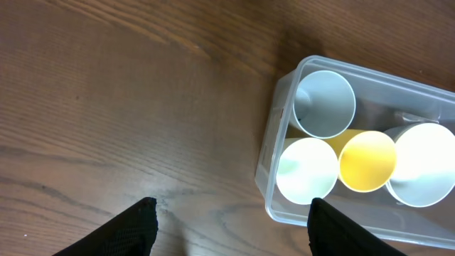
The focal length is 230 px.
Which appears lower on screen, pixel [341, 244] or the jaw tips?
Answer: pixel [341, 244]
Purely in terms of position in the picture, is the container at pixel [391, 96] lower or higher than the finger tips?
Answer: higher
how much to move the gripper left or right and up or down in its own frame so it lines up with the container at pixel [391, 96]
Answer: right: 22.2 cm, down: 2.7 cm
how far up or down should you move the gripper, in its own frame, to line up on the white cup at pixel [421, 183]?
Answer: down: 15.2 cm
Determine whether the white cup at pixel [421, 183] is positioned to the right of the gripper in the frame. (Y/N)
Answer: Y
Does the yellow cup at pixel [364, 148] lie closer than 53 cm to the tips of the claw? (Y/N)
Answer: Y
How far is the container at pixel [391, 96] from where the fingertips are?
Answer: 32.3 cm
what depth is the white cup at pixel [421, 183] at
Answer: 34.0 cm
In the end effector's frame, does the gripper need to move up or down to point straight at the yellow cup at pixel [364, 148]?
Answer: down
